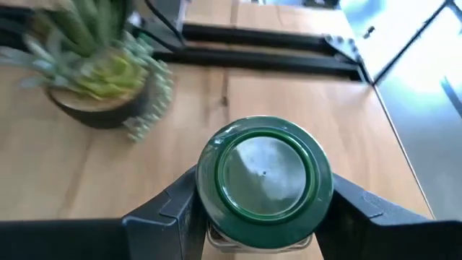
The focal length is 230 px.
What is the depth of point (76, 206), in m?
0.230
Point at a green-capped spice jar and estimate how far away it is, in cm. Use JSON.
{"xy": [265, 187], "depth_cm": 7.4}
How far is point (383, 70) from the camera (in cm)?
29.2
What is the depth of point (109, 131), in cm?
27.7
